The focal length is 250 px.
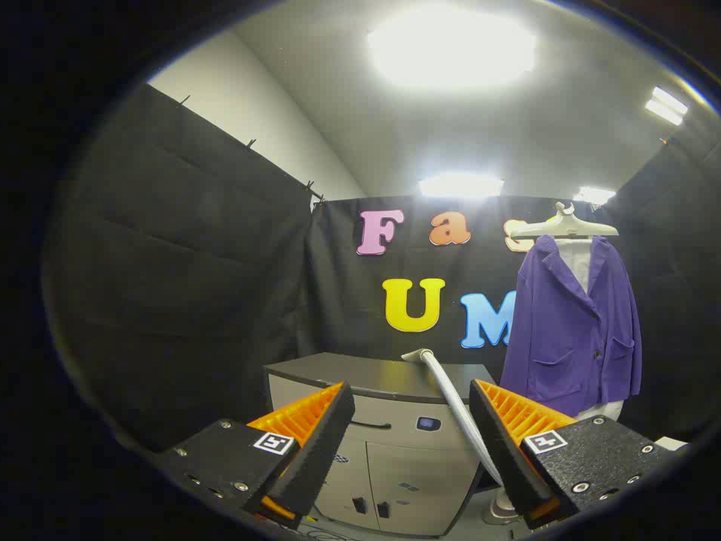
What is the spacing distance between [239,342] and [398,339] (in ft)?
2.389

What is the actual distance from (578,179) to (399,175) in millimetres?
2427

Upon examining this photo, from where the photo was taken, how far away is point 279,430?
8.7cm

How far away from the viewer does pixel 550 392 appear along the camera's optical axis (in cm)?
39.8

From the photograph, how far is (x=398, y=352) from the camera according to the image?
108.6 centimetres

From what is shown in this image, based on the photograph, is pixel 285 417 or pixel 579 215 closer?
pixel 285 417

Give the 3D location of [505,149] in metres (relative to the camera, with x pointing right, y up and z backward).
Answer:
(1.490, 1.574, -2.038)

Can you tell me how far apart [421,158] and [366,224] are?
172.9 cm

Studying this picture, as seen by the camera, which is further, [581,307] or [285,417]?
[581,307]

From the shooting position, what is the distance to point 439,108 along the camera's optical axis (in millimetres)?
1731

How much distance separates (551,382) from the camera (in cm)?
41.0

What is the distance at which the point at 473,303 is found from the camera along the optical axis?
3.556ft

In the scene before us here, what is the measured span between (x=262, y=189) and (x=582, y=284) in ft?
4.509

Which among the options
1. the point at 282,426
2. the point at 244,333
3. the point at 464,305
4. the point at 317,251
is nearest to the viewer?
the point at 282,426

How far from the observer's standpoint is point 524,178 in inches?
94.71

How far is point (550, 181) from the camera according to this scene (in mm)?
2285

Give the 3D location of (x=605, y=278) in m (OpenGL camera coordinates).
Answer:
(0.661, -0.016, -0.423)
